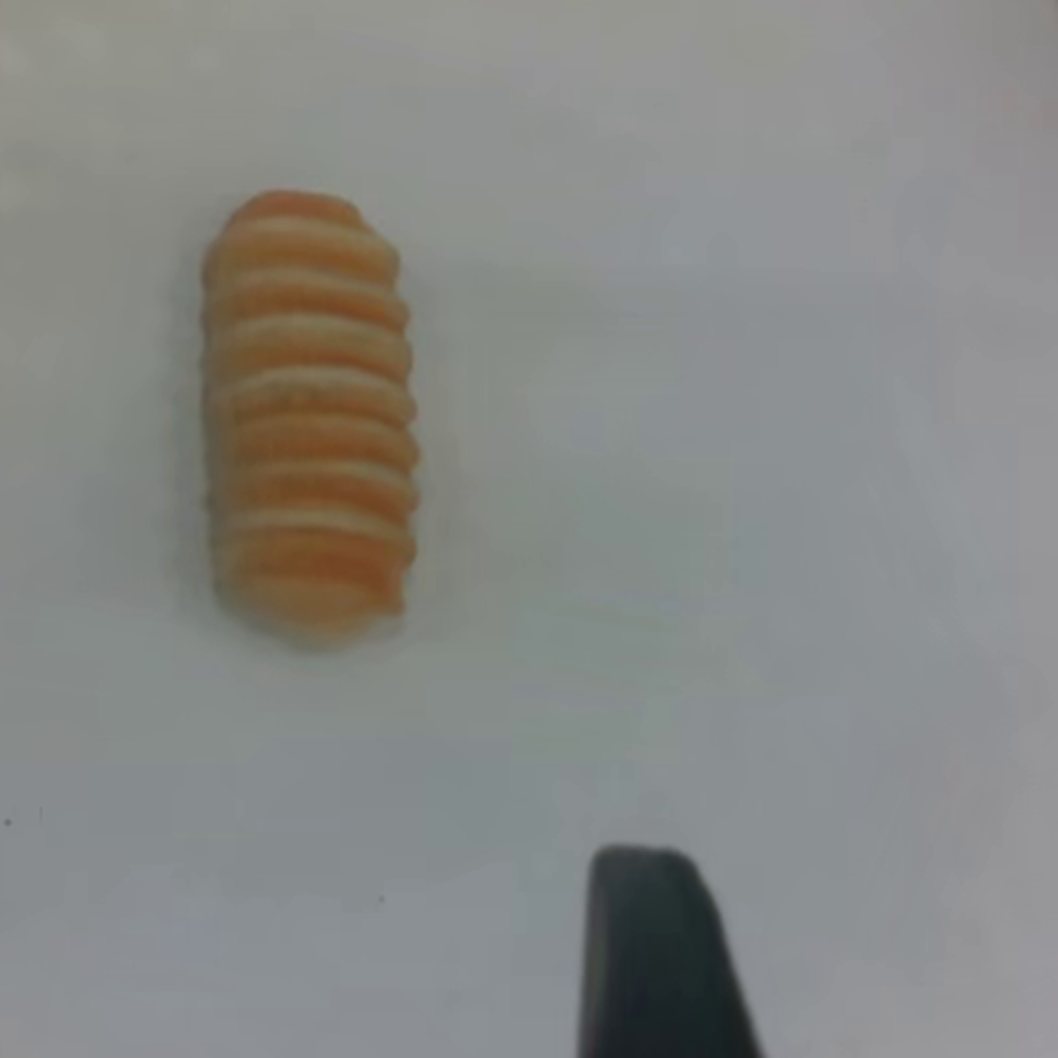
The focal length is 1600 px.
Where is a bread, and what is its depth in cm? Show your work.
Pixel: (310, 413)
Endpoints: (205, 423), (413, 410)
Size in the image = √((413 − 205)² + (423 − 410)²) = 208 px
True size ≈ 6.2 cm
Depth = focal length × true size / size in the image = 1600 × 6.2 / 208 = 47.7 cm
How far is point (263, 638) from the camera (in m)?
0.476
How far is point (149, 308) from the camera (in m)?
0.522
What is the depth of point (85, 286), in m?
0.522
